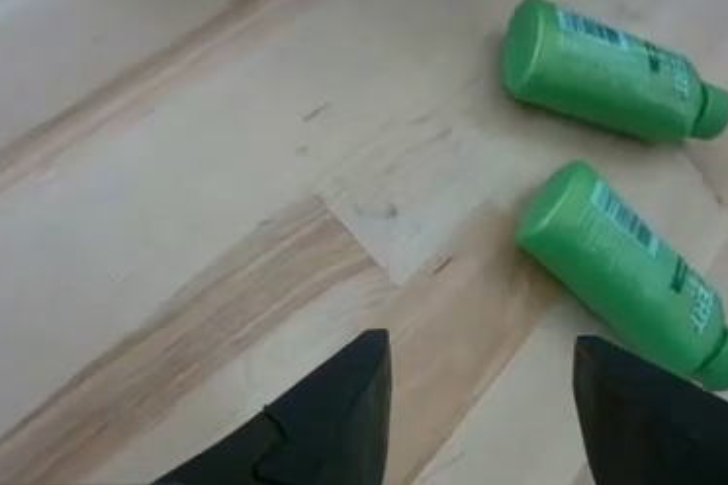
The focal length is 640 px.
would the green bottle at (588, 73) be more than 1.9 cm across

yes

